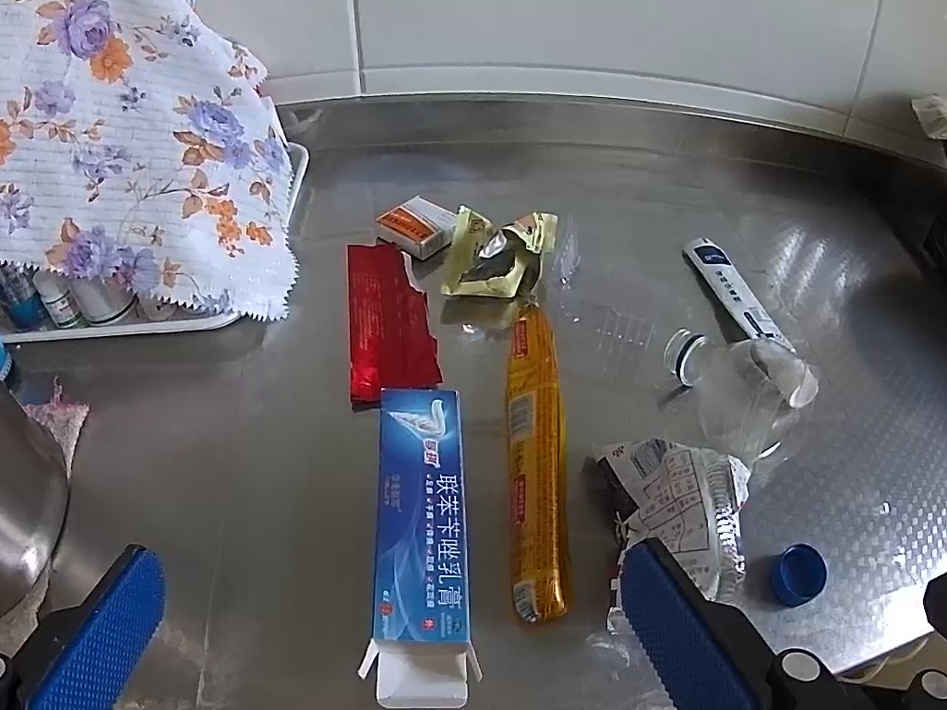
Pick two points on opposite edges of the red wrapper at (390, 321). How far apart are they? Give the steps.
Real span ≈ 5.1 cm
Endpoints: (349, 323), (427, 321)
Span in the image = √((427 − 349)² + (323 − 321)²) = 78 px
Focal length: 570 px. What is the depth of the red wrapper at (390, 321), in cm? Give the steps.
Distance from the camera = focal length × real span ÷ span in the image = 570 × 5.1 ÷ 78 = 37.3 cm
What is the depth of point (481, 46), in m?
0.468
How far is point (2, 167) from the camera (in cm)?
30.1
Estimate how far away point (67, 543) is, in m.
0.276
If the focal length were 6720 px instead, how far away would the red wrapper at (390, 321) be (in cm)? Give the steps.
Distance from the camera = focal length × real span ÷ span in the image = 6720 × 5.1 ÷ 78 = 439.4 cm
